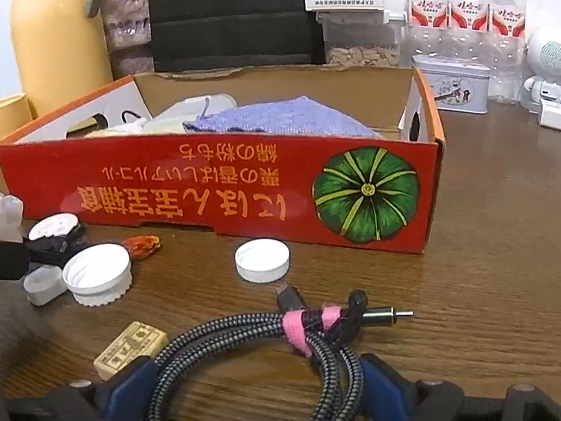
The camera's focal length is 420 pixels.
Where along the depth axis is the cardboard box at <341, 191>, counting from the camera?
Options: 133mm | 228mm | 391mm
228mm
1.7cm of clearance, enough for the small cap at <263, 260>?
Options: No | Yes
No
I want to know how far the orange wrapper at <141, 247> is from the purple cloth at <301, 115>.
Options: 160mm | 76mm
160mm
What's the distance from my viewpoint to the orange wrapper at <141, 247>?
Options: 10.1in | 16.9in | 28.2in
10.1in
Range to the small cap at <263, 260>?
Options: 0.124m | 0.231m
0.231m
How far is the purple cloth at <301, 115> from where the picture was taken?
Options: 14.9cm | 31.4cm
31.4cm
